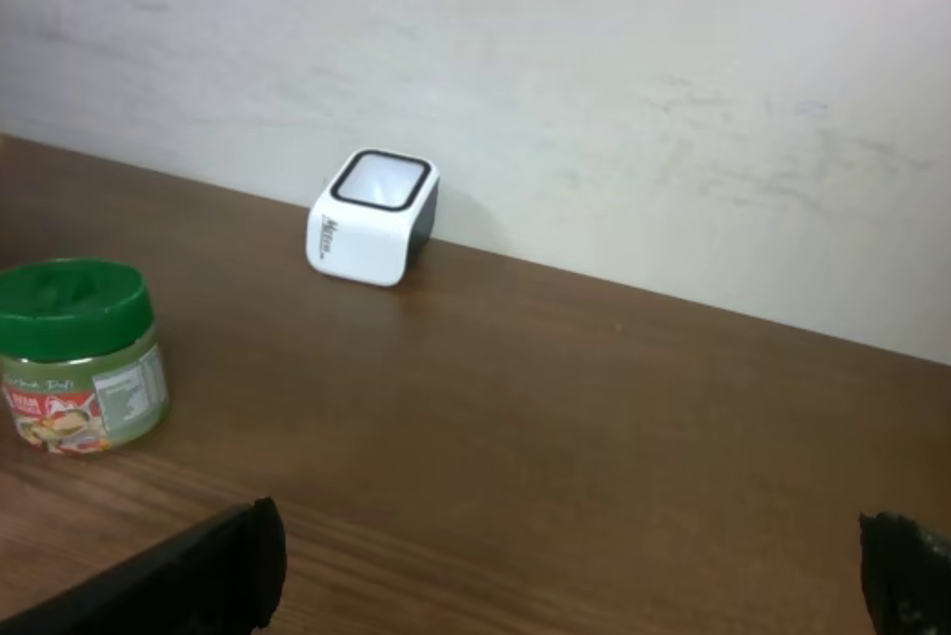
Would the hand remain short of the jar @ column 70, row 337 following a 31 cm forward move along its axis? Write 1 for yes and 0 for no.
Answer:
0
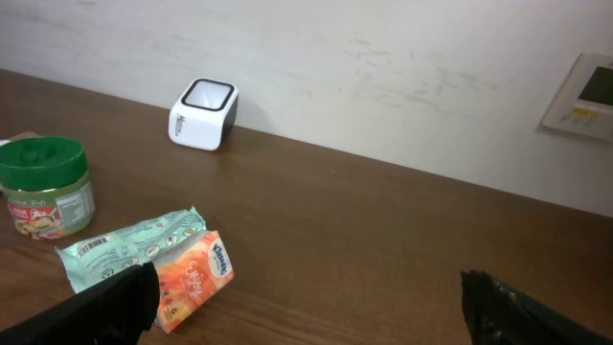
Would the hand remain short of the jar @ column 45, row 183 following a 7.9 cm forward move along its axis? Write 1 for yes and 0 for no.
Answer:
1
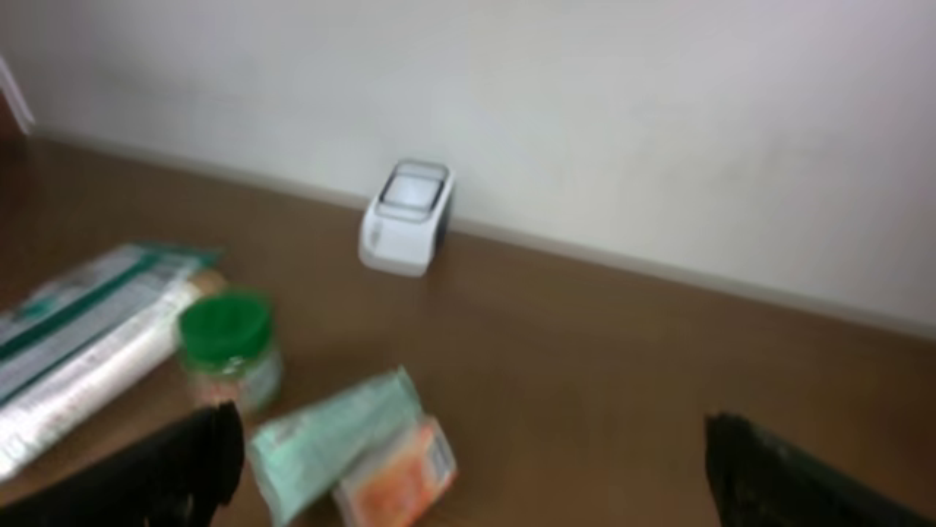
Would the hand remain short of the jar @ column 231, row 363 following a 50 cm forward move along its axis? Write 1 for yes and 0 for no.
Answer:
0
